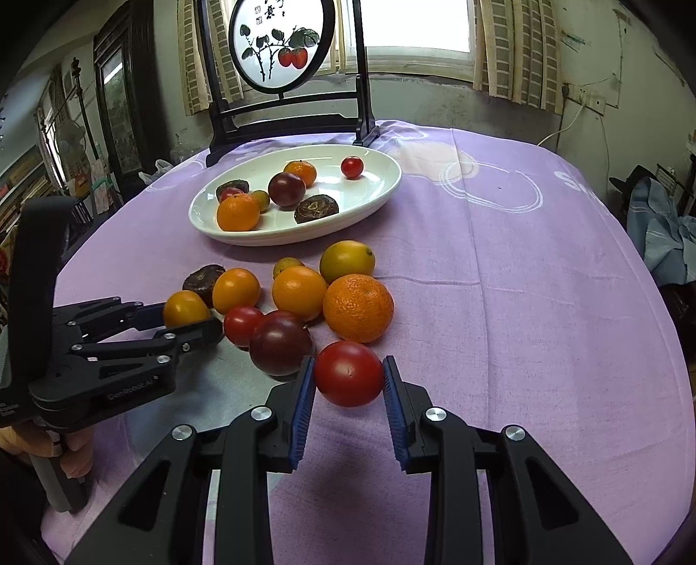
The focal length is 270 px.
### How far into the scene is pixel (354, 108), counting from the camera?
Pixel (354, 108) sits about 912 mm away.

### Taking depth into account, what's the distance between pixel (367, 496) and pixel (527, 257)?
Roughly 233 mm in a straight line.

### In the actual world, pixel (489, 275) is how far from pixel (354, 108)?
Around 1045 mm.

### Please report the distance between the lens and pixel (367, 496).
Around 107 mm.

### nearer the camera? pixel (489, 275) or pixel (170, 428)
Should be pixel (170, 428).

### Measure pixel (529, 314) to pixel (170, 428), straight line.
About 268 mm.

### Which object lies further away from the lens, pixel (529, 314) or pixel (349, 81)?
Pixel (349, 81), by depth.

